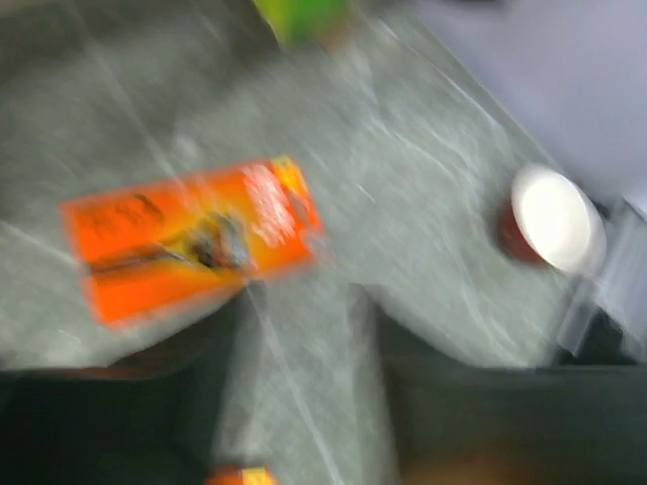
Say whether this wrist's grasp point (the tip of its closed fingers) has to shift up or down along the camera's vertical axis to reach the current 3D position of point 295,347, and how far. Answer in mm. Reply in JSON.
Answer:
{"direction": "down", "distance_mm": 75}

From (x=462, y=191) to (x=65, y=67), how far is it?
430 millimetres

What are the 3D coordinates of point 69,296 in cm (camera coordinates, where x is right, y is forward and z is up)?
(-19.8, 30.6, -4.0)

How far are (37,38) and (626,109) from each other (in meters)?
0.65

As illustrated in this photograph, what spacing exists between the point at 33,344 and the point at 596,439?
14.02 inches

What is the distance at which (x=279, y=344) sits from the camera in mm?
355

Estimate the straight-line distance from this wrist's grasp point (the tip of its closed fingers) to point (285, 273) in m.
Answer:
0.23

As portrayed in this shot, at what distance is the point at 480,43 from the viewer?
53.6 centimetres

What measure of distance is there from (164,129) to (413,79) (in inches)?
12.23

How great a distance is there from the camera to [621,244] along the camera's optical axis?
0.56 m

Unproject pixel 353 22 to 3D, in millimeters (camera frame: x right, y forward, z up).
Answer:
(38, 483, 273)

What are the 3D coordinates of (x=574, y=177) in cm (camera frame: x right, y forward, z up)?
(38.0, 58.9, 10.2)

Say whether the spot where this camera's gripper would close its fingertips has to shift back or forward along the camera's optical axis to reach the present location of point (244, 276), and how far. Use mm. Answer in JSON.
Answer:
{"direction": "forward", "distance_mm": 187}

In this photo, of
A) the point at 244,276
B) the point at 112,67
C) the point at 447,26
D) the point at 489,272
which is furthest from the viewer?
the point at 447,26

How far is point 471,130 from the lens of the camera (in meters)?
0.51

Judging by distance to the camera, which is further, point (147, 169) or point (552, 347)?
point (552, 347)

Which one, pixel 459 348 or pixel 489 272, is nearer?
pixel 459 348

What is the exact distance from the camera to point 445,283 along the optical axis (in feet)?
1.43

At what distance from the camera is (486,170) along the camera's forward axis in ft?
1.65

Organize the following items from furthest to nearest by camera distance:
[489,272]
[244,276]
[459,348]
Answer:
[489,272] → [459,348] → [244,276]

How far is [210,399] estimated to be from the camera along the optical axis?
8.1cm

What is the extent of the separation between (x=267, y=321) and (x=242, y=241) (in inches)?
2.98

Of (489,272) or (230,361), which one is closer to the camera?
(230,361)

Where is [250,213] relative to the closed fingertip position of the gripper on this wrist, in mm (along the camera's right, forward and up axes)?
(-58, 202, 45)

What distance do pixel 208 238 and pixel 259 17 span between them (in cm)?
26.9

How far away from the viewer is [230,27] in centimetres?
42.0

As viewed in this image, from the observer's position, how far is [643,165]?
1.741 ft
